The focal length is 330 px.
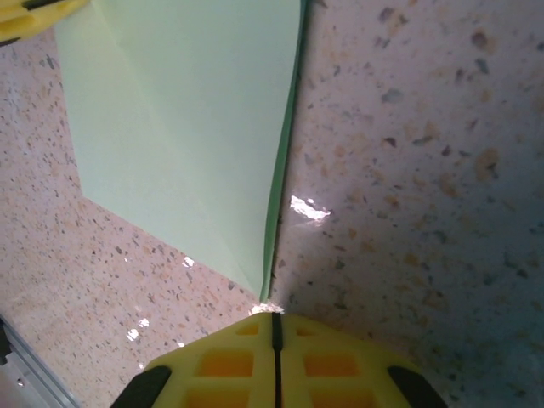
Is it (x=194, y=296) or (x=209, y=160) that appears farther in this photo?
(x=194, y=296)

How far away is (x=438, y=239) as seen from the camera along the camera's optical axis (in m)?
0.064

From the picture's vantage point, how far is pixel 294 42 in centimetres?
6.7

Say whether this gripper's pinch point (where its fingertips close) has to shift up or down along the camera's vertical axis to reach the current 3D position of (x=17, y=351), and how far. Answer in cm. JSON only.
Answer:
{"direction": "down", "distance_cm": 10.8}

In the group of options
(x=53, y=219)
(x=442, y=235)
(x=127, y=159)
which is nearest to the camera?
(x=442, y=235)

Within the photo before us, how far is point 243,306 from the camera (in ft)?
0.344

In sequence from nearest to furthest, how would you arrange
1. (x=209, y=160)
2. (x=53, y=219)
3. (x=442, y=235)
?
1. (x=442, y=235)
2. (x=209, y=160)
3. (x=53, y=219)

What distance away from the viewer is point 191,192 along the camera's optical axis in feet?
0.328

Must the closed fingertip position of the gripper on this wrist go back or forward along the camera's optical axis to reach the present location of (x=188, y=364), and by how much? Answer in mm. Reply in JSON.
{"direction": "back", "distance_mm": 29}

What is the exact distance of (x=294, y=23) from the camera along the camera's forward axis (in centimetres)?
6.6

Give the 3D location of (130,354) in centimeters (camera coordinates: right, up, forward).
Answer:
(-7.3, -7.5, 16.9)

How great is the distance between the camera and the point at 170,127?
0.314 feet

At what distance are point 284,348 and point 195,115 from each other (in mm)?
62

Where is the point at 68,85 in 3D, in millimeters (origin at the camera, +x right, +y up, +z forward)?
(-73, 44, 118)

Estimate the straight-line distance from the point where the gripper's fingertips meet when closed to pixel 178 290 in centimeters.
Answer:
4.7

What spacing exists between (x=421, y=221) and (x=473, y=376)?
3.6cm

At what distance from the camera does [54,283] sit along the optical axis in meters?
0.196

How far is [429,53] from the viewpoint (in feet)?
0.180

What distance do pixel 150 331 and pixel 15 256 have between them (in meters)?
0.144

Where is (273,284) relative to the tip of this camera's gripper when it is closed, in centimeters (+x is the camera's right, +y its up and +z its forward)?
(-0.1, 1.3, 0.1)

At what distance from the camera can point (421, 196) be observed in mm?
64

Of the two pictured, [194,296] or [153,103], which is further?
[194,296]

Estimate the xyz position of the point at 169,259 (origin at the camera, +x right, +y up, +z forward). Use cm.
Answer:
(-3.7, -1.9, 11.9)

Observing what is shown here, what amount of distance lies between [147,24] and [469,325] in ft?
0.344

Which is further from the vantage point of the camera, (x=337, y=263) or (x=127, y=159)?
(x=127, y=159)
